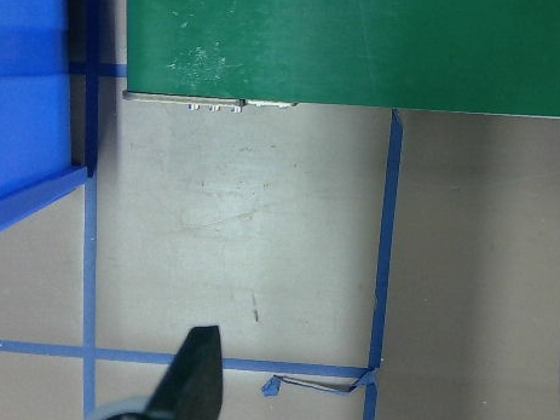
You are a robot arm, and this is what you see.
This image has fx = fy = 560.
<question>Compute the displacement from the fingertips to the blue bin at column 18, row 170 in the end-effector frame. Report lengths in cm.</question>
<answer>left 23.4, up 1.1 and forward 20.7</answer>
